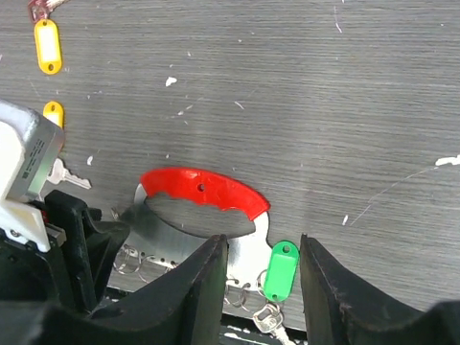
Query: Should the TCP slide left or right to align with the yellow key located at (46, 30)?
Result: left
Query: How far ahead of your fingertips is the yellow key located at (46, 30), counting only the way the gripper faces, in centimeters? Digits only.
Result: 25.2
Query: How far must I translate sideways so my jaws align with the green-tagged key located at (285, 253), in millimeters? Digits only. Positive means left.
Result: -16
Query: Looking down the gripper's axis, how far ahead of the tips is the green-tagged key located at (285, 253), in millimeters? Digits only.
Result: 78
